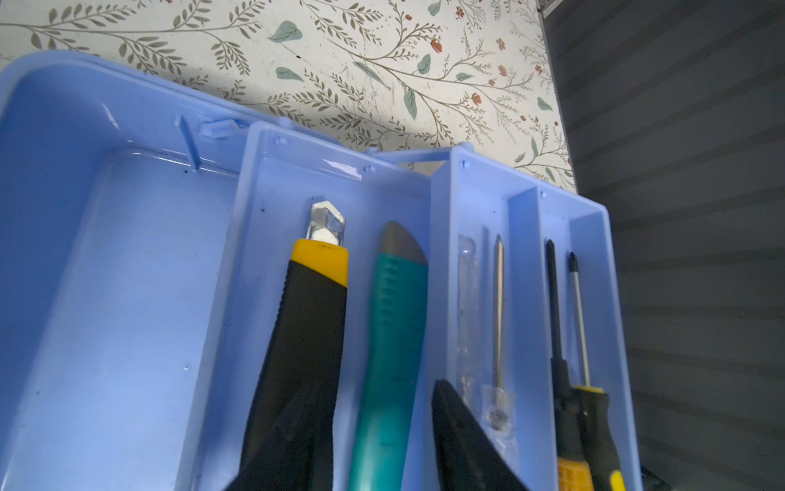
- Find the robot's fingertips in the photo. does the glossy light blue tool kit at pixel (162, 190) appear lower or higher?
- Higher.
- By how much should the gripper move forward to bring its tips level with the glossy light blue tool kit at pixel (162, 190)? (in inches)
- Roughly 4.8 inches.
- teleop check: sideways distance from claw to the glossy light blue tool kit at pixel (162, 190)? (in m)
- Left: 0.145 meters.
